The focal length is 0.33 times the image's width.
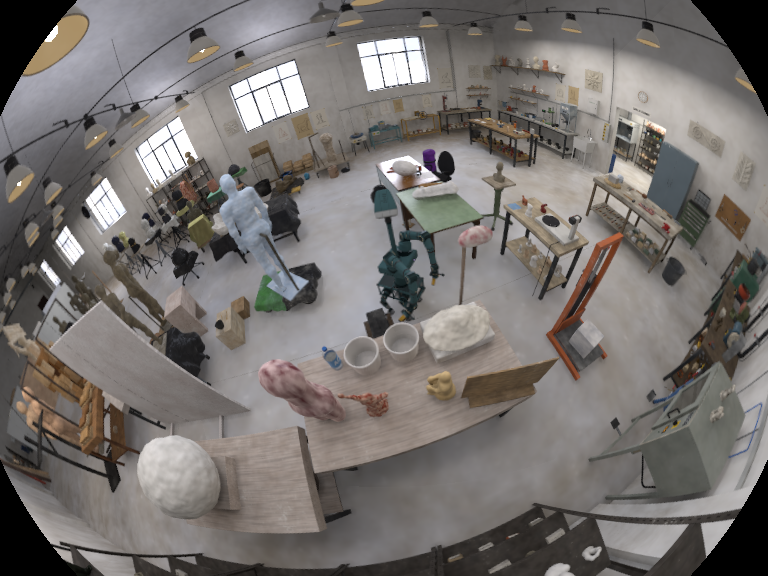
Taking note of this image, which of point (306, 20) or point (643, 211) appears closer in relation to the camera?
point (643, 211)

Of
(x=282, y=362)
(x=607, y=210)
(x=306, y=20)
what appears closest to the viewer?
(x=282, y=362)

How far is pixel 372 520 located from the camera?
5.572ft

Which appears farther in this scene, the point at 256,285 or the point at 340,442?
the point at 256,285

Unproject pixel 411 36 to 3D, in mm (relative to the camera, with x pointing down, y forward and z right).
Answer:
(-8711, 5650, 952)

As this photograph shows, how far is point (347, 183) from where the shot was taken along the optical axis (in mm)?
6327

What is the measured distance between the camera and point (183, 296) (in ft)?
11.082

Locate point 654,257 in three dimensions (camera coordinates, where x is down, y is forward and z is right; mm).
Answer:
(-546, 2643, 4843)

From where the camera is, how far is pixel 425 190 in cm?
349.6

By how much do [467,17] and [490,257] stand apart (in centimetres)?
936.7

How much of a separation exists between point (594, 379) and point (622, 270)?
2.212m

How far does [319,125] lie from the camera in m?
7.372

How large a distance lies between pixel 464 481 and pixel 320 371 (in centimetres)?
172.6

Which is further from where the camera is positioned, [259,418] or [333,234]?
[333,234]

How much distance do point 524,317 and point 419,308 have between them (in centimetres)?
138.5

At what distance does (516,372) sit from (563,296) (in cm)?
236.3

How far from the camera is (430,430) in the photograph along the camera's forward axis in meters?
1.509

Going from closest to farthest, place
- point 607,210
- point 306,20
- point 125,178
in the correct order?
point 607,210 < point 306,20 < point 125,178

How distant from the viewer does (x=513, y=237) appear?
3.840m

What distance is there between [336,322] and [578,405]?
10.499 ft

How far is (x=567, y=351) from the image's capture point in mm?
2326

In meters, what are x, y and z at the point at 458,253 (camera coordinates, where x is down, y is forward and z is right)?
(-0.538, 3.816, 1.163)

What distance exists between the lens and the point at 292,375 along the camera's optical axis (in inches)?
43.31
